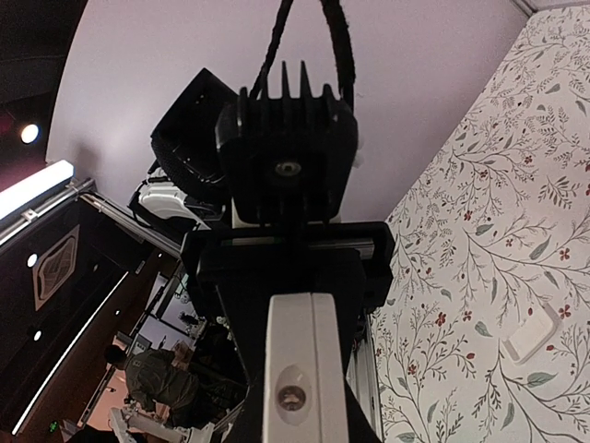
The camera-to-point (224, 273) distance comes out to 125 mm.
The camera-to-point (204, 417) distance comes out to 2488 mm.
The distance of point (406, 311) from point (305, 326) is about 440 mm.
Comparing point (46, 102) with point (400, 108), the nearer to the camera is point (400, 108).
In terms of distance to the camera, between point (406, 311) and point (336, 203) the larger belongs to point (406, 311).
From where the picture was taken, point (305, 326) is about 63 mm away.
